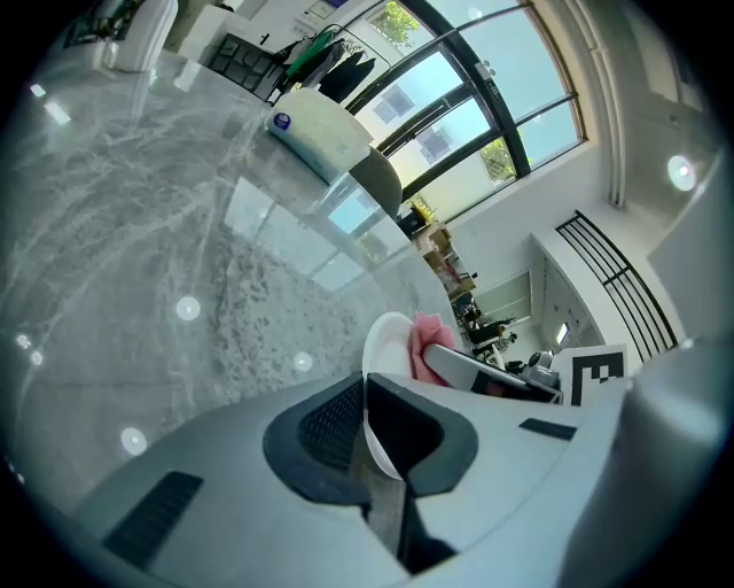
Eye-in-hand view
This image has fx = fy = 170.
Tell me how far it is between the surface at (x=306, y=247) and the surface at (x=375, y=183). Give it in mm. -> 466
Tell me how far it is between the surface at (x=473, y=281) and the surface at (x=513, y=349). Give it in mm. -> 3149
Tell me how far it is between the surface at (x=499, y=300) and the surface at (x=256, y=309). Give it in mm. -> 5487
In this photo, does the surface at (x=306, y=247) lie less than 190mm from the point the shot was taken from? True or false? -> true
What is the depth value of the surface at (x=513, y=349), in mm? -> 4078
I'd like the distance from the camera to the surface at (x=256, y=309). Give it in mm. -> 90
